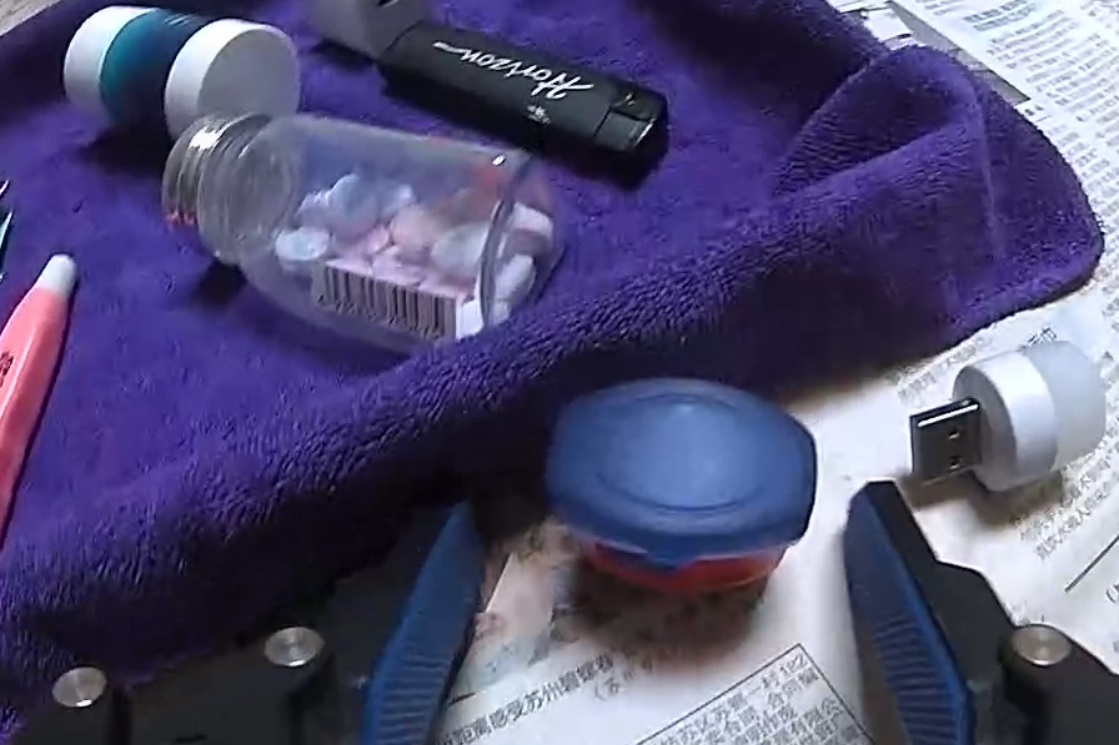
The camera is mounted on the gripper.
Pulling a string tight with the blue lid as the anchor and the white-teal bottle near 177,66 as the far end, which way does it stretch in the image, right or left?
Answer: left
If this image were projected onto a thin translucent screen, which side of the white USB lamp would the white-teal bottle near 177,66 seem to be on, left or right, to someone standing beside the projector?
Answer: left
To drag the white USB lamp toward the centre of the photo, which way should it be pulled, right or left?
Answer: left
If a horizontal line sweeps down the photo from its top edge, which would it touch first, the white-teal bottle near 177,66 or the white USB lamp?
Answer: the white-teal bottle
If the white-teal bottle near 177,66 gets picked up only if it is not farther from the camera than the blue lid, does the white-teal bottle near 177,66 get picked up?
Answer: no
